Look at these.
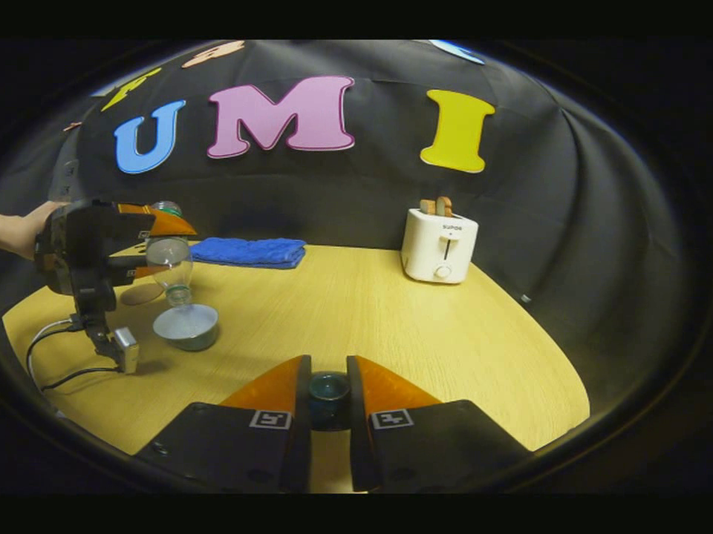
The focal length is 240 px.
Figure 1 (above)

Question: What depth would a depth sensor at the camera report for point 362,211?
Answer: roughly 60.6 cm

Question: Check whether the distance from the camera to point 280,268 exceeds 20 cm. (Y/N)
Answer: Y

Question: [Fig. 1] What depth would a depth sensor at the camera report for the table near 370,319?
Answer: roughly 34.4 cm

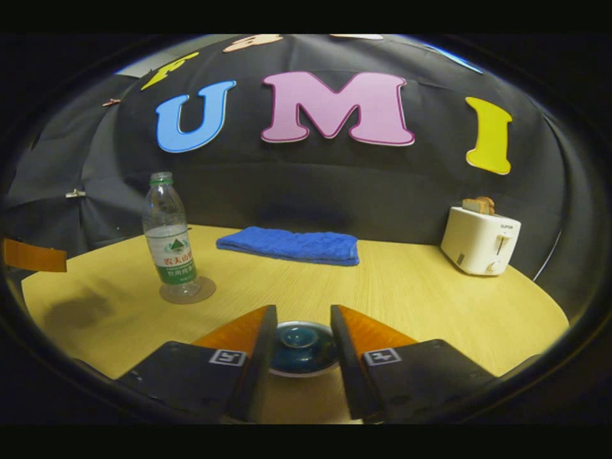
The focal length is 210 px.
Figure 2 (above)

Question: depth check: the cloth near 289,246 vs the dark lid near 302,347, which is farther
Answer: the cloth

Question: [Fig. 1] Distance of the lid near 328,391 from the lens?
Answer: roughly 10.5 cm

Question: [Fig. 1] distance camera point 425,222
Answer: roughly 42.7 cm

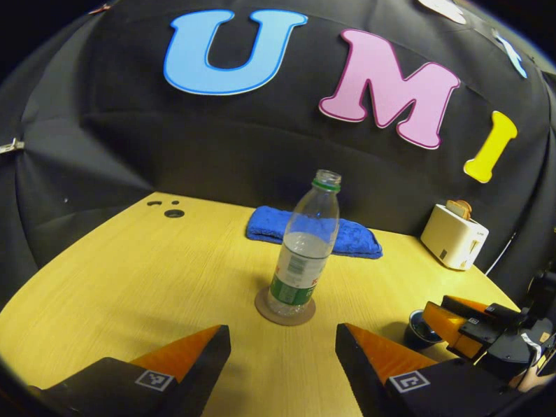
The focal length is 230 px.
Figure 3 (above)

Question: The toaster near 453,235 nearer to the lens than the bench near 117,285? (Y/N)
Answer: N

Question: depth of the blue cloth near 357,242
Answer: roughly 50.4 cm

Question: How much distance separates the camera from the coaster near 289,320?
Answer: roughly 26.2 cm

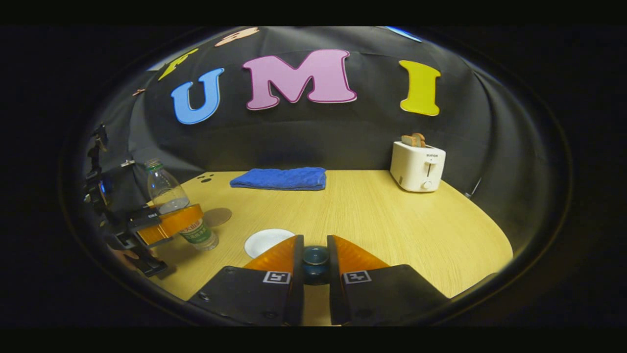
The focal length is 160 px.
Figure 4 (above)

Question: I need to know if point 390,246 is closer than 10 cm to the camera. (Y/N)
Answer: N

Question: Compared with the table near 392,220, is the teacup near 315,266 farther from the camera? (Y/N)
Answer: N

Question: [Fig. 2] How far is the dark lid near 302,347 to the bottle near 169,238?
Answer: roughly 21.4 cm

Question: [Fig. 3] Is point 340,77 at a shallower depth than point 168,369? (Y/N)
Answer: N

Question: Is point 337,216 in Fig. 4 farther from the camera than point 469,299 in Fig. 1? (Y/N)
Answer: N

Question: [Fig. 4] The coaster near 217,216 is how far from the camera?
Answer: roughly 34.5 cm

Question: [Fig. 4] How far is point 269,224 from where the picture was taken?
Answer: roughly 32.5 cm

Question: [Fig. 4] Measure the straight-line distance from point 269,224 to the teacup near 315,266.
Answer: roughly 24.8 cm

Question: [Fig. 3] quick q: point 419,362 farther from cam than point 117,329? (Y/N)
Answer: N

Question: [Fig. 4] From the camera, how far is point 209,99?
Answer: roughly 45.7 cm

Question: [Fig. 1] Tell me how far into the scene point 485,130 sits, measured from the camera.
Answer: roughly 45.6 cm

